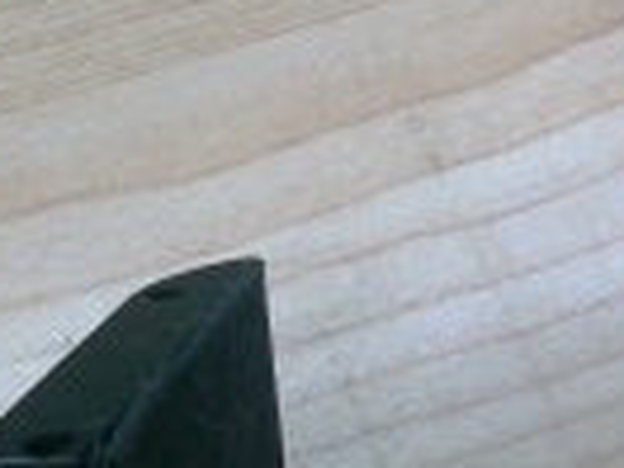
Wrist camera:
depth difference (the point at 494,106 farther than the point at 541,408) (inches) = 1.0
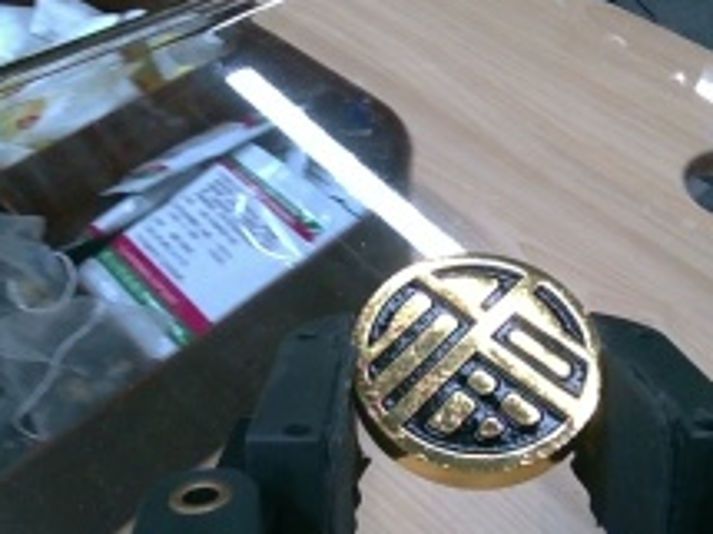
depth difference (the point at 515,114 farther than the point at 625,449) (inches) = 11.5
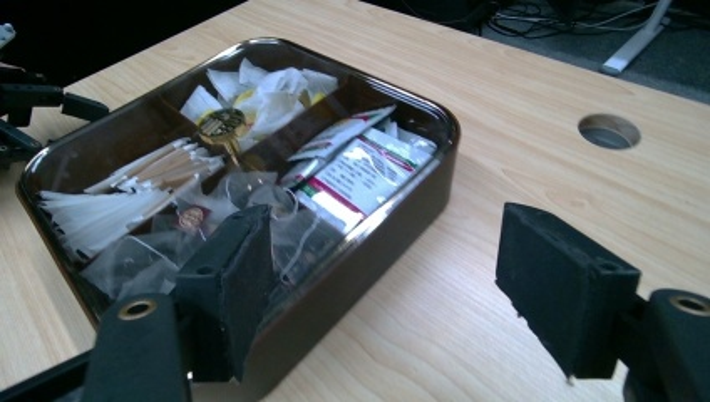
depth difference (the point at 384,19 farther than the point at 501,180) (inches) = 7.8
